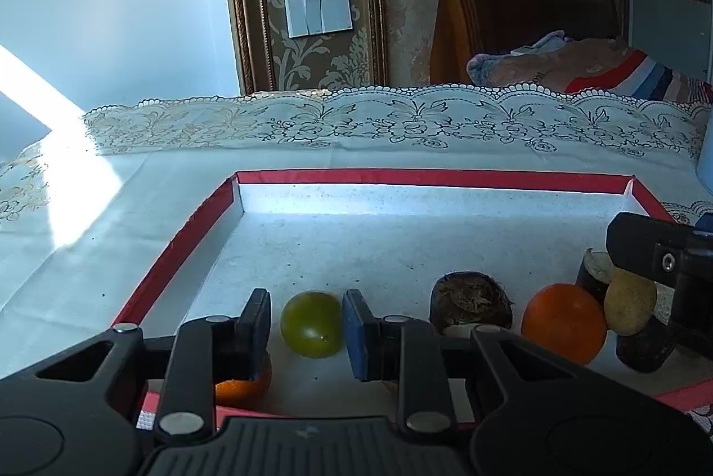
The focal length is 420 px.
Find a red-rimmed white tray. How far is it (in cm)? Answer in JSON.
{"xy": [424, 179], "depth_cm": 29.2}
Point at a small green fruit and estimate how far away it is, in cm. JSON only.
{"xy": [311, 325], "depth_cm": 18.4}
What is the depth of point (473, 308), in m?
0.183
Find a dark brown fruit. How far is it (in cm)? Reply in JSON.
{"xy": [471, 302], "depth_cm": 18.5}
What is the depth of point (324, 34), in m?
0.926
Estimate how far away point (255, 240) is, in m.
0.292
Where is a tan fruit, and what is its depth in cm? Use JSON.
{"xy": [630, 302], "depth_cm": 14.2}
